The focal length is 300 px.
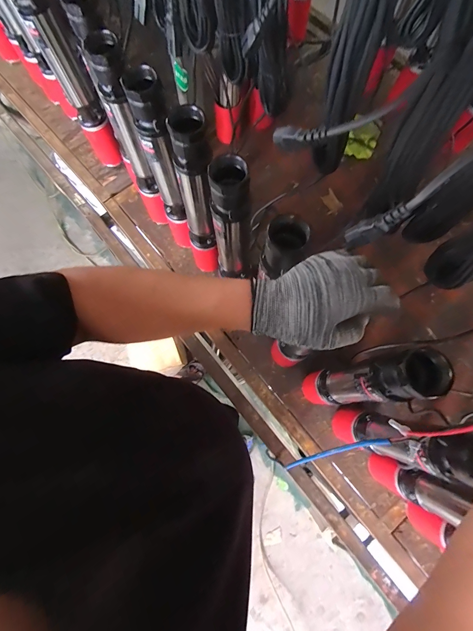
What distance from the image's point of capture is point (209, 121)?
2.848 ft

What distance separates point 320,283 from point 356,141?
852 mm

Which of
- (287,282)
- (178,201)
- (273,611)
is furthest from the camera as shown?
(273,611)

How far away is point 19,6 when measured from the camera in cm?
54.7

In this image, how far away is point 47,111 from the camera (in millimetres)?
971

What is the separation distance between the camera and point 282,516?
137.1 centimetres

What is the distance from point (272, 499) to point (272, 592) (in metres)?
0.36

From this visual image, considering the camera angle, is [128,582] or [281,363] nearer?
[128,582]

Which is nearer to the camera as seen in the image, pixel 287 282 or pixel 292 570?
pixel 287 282

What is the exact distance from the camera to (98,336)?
1.295ft

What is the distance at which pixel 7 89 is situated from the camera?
100.4cm

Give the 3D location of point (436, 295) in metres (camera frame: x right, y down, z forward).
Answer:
(0.539, -0.053, 0.801)

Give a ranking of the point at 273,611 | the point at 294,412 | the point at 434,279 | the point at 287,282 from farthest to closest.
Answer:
the point at 273,611, the point at 294,412, the point at 434,279, the point at 287,282

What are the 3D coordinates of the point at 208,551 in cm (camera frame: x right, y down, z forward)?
(-2.7, 22.6, 28.5)

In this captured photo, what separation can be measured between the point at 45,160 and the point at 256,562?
175.2 cm

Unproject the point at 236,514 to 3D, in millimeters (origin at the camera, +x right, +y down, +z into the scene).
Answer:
(0, 228, 342)

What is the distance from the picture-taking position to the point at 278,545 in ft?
4.42

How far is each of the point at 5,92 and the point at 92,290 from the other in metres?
1.16

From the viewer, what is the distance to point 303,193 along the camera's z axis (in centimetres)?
89.8

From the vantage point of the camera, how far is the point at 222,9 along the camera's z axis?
0.48 m

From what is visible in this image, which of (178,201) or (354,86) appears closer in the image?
(354,86)

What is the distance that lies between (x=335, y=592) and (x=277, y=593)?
0.822ft

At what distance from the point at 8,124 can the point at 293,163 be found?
0.93 meters
